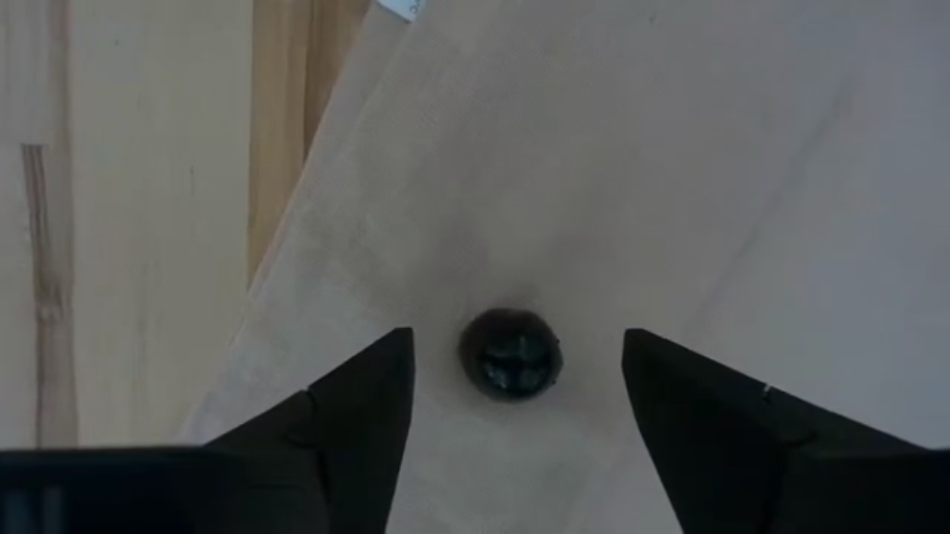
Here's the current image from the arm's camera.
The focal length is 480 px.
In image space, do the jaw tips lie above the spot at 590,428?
Yep.
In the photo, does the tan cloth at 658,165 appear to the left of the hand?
Nope.
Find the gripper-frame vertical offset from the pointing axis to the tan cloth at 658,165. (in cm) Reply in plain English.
On the wrist cam picture, the tan cloth at 658,165 is away from where the fingers aim, vertically, by 3.8cm up.
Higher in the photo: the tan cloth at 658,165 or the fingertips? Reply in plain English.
The tan cloth at 658,165 is higher in the photo.
